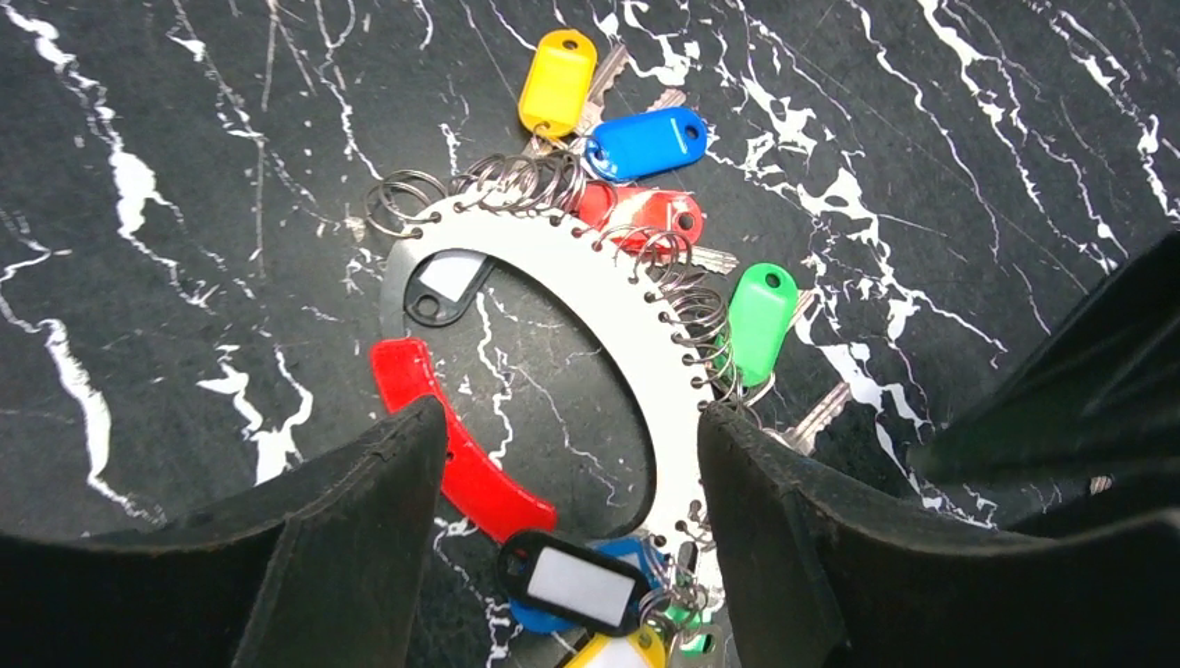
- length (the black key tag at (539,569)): 45 mm
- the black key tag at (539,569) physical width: 21 mm
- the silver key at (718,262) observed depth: 218 mm
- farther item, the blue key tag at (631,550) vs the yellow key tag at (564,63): The yellow key tag
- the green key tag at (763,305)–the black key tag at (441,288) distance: 111 mm
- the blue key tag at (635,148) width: 22 mm
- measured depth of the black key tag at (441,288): 196 mm
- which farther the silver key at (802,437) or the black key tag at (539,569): The silver key
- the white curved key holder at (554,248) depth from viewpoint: 197 mm
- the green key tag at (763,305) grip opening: 21 mm
